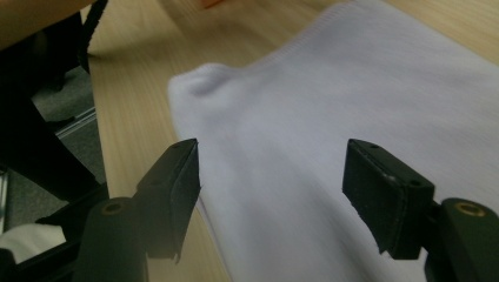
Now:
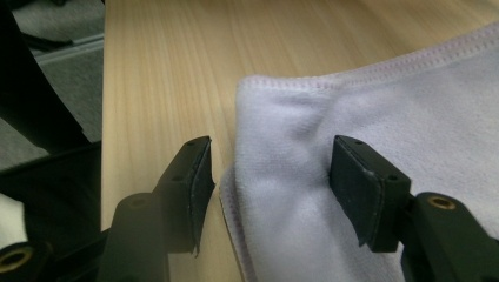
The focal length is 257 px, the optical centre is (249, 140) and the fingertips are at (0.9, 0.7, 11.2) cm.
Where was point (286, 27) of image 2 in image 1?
[207, 56]
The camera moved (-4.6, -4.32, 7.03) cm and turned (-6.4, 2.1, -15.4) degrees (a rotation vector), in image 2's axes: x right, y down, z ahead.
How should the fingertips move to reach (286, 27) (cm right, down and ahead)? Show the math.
Match in image 1: (207, 56)
Lens distortion: small
Corrected for the turn = (207, 56) rotated by (6.4, -2.1, 15.4) degrees = (224, 13)
Parallax in x = 224 - 286 = -62 px
Pixels from centre = 224 - 249 = -25 px
Depth = (focal length × move right - pixels from centre × move ahead) / parallax = (257 × (-4.6) - (-25) × 7.03) / (-62) = (-1182.2 - (-175.75)) / (-62) = -1006.45 / (-62) = 16.2 cm
Right of the camera = (x - centre x) × depth / focal length = (286 - 249) × 16.2 / 257 = 2.3 cm
Down from the camera = (y - centre y) × depth / focal length = (27 - 140) × 16.2 / 257 = -7.1 cm
Offset = (right, down, depth) - fingertips = (2.3, -7.1, 16.2) - (0.9, 0.7, 11.2) = (1.4, -7.8, 5.0) cm
Is that point where the fingertips would close? no
